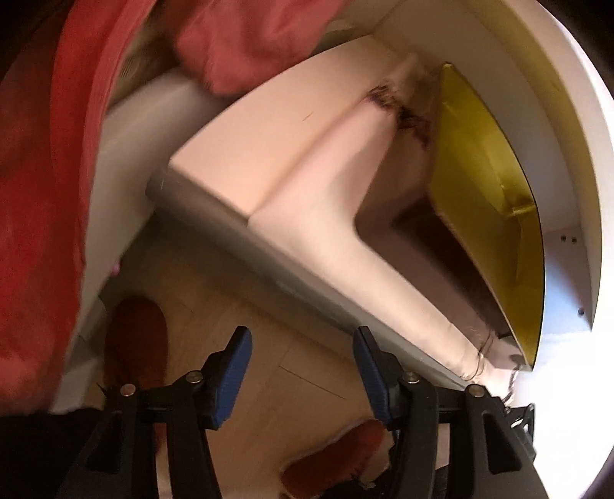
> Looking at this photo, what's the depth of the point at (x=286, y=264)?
108 mm
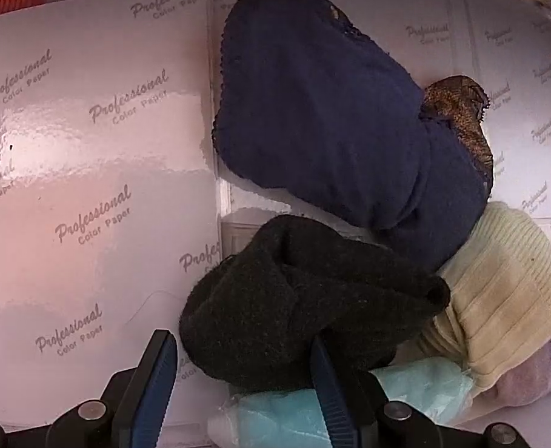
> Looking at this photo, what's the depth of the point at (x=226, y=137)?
121 mm
